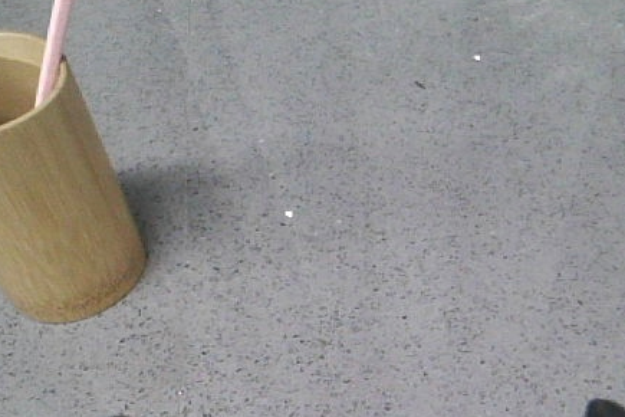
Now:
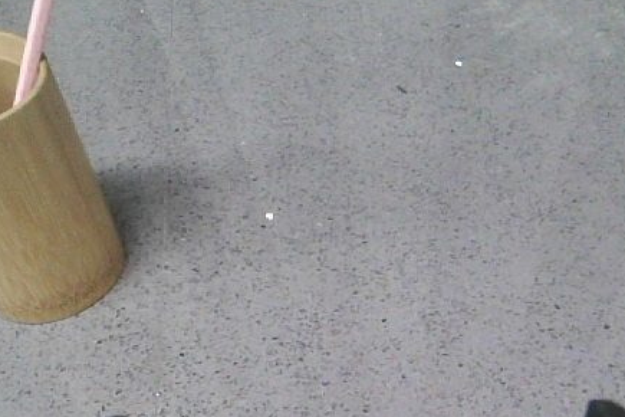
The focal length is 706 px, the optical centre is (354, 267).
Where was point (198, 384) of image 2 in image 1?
[220, 382]
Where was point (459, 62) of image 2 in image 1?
[477, 56]
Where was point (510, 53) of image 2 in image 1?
[530, 46]
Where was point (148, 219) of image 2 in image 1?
[169, 218]
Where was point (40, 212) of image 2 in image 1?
[62, 212]
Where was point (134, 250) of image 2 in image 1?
[155, 250]
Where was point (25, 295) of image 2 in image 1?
[48, 295]
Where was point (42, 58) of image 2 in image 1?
[62, 59]
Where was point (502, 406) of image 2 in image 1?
[525, 403]
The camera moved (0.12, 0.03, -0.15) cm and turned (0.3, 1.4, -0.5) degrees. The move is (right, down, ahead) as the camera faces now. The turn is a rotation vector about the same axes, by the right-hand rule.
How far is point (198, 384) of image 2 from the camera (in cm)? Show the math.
Match in image 1: (220, 382)
Lens distortion: small
Without the rotation = (220, 382) rotated by (-0.3, -1.4, 0.5) degrees = (201, 385)
Shift in x = 201 − 198 = 3 px, too small to triangulate
Depth by eye ≈ 35.8 cm
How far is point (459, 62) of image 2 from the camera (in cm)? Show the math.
Match in image 1: (477, 56)
Lens distortion: small
Without the rotation = (477, 56) rotated by (-0.3, -1.4, 0.5) degrees = (461, 62)
Shift in x = 461 − 459 = 2 px, too small to triangulate
Depth by eye ≈ 53.8 cm
